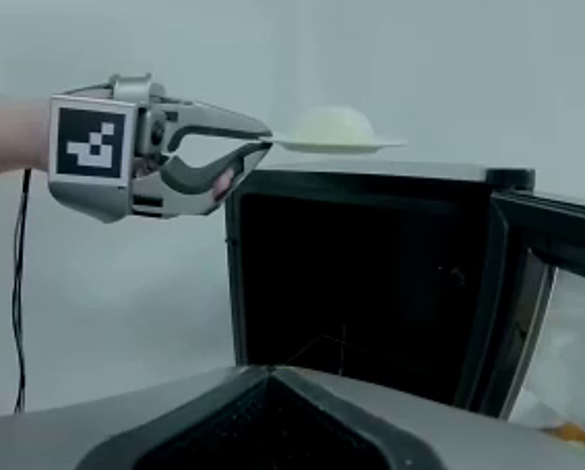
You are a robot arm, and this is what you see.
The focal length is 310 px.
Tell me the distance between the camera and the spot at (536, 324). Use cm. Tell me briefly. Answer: About 19.6 cm.
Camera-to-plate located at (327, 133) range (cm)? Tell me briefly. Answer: About 28.4 cm.
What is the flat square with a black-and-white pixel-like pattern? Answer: A fiducial marker tag
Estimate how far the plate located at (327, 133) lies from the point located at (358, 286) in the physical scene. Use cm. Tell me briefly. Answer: Approximately 42.8 cm.
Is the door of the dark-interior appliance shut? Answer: No, it is open.
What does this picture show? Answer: A gripper with a square black-and-white marker holds a pale plate with a domed item on it above an open, dark-interior appliance.
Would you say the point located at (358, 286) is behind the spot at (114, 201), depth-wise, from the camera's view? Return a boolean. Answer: true
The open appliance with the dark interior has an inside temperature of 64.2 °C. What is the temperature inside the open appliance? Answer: The temperature inside the open appliance is 64.2 °C.
